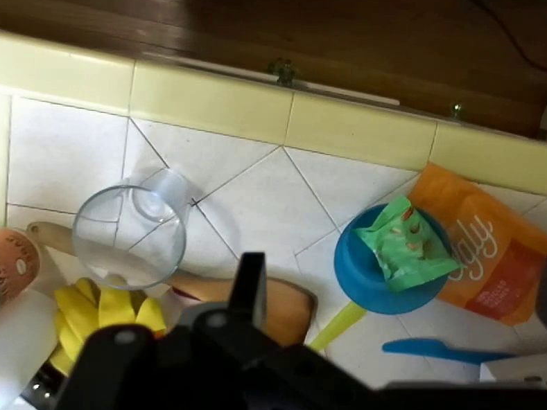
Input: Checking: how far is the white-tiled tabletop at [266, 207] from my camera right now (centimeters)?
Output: 54.5 cm.
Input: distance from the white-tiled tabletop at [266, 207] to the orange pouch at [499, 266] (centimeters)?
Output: 25.8 cm.
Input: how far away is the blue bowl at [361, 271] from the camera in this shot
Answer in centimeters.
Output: 54.6 cm.
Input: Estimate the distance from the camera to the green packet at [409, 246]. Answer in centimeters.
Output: 49.9 cm.
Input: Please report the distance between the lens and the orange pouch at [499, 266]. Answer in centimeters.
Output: 53.2 cm.
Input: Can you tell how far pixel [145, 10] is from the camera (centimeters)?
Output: 136.6 cm.
